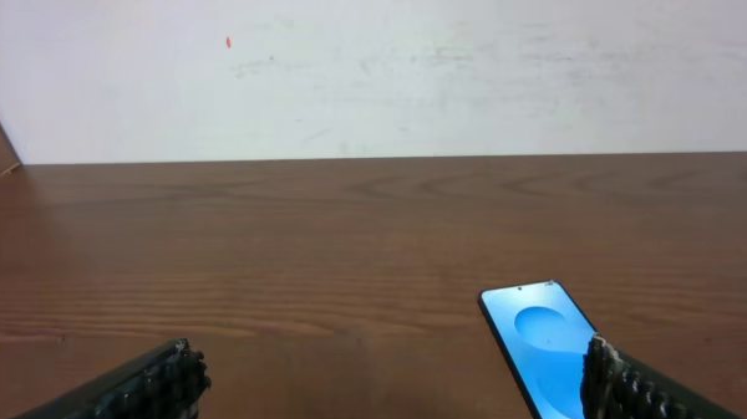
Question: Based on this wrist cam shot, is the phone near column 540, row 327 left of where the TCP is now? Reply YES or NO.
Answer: NO

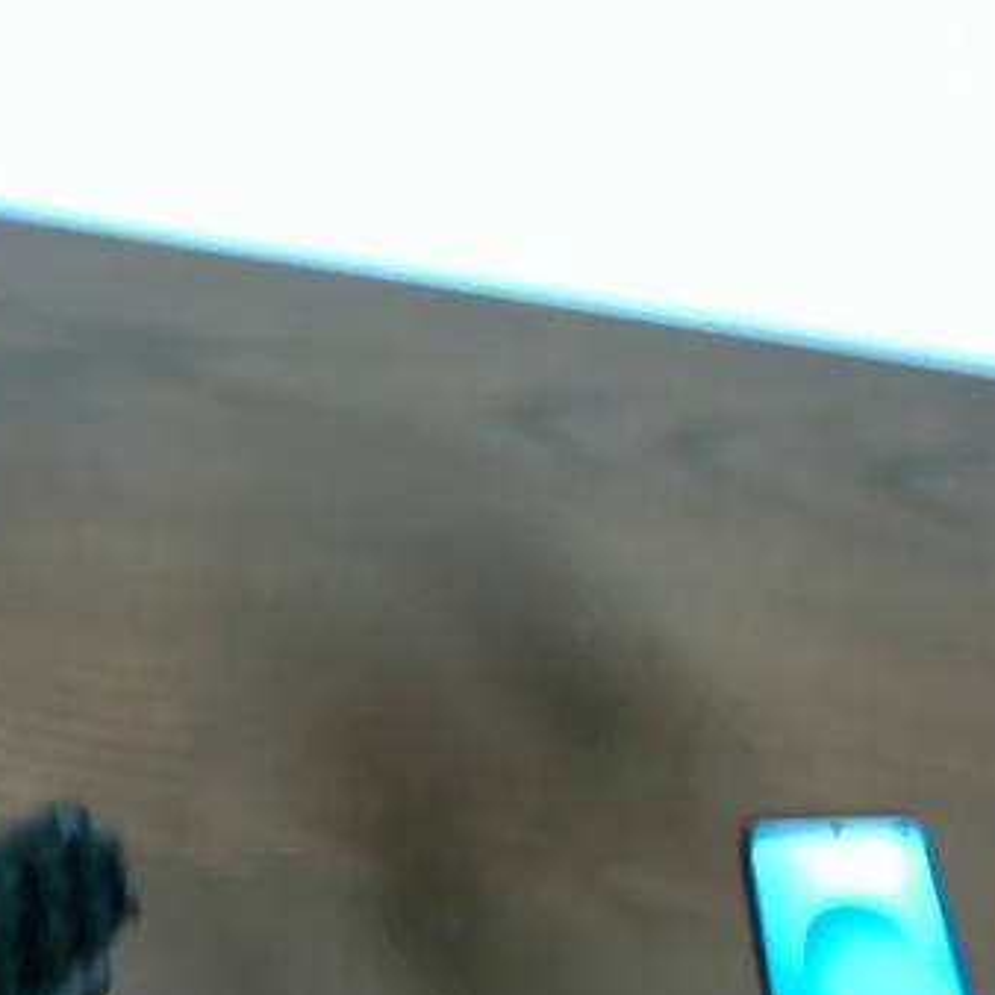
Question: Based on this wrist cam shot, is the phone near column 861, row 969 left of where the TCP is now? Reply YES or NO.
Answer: NO

